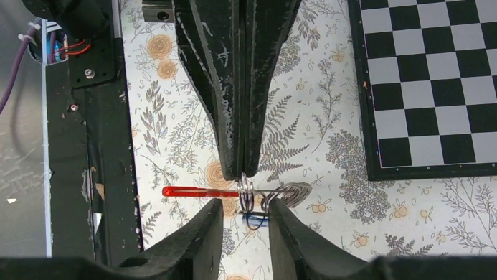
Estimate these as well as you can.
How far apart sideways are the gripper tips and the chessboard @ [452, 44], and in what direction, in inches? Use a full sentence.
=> Taken left-right from the claw, the chessboard @ [452, 44] is located 10.2 inches right.
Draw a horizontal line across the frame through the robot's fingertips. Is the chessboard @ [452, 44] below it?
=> Nope.
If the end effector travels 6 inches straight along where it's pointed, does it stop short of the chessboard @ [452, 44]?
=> Yep.
